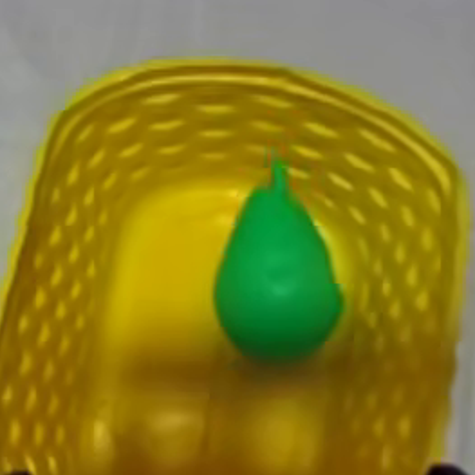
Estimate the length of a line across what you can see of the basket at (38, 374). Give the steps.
True size ≈ 17.5 cm
Opposite edges: (4, 282), (451, 385)
Size in pixels = √((451 − 4)² + (385 − 282)²) = 459 px
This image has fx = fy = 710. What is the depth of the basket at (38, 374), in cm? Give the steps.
Depth = focal length × true size ÷ size in pixels = 710 × 17.5 ÷ 459 = 27.1 cm
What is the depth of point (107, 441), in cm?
33.7
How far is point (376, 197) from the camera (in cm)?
32.2
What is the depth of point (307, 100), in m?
0.282
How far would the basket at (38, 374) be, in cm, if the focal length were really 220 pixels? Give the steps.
Depth = focal length × true size ÷ size in pixels = 220 × 17.5 ÷ 459 = 8.4 cm
